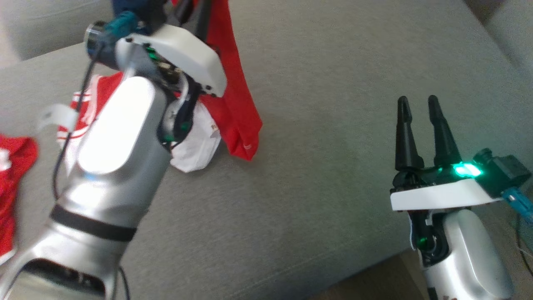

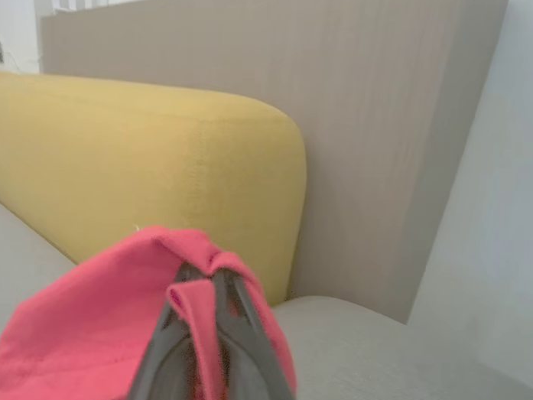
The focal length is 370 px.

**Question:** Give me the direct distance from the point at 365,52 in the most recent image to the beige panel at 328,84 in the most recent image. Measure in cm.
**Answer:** My estimate is 8cm.

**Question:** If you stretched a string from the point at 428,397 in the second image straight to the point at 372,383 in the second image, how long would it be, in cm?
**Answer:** 7cm or so.

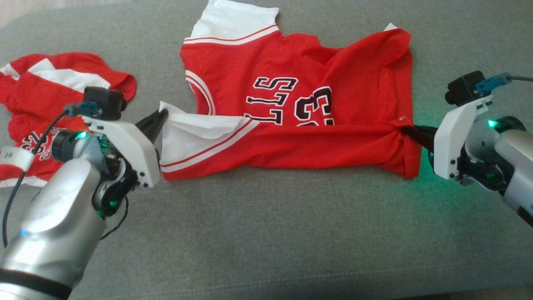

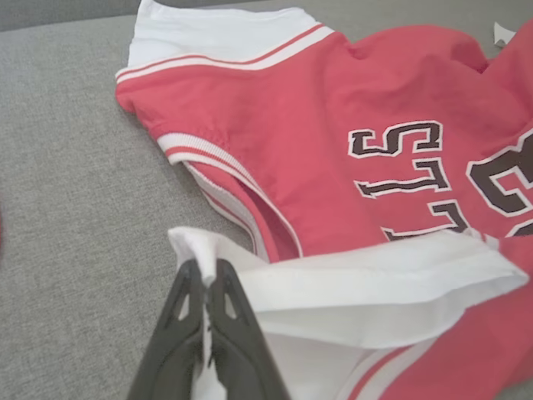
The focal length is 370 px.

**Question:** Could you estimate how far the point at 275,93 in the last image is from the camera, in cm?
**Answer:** Somewhere near 24cm.

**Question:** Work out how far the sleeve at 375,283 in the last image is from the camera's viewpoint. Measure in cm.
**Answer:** Estimated at 12cm.

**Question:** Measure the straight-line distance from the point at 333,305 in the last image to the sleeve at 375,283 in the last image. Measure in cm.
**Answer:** Just about 2cm.

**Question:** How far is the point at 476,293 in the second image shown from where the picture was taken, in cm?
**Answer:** Close to 85cm.

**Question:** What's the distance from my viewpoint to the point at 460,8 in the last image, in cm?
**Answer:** That's 42cm.

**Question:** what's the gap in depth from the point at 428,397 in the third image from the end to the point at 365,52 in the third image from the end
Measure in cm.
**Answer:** That's about 22cm.

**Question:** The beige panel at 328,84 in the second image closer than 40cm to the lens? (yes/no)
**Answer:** No

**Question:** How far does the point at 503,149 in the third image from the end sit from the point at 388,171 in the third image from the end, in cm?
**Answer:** Approximately 28cm.

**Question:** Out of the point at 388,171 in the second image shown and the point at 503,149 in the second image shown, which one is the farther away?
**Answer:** The point at 503,149 in the second image shown is the more distant one.

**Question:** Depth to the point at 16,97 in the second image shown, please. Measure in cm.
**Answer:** Somewhere near 94cm.

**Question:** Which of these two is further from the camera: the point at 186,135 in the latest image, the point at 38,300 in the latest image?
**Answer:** The point at 186,135 in the latest image, it's more distant.

